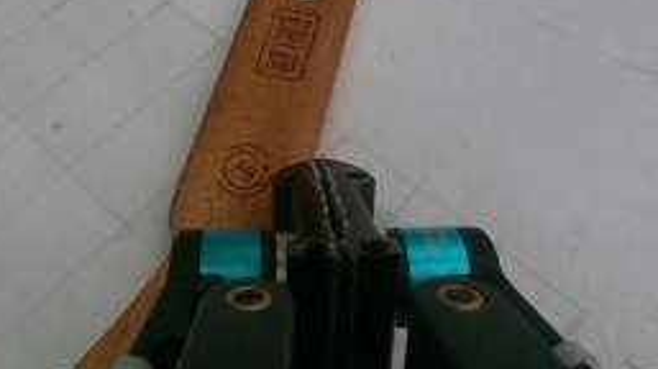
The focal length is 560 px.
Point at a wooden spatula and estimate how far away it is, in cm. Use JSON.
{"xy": [262, 121], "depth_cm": 10.5}
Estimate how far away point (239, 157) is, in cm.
10.1
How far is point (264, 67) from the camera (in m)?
0.122
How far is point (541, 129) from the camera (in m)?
0.124
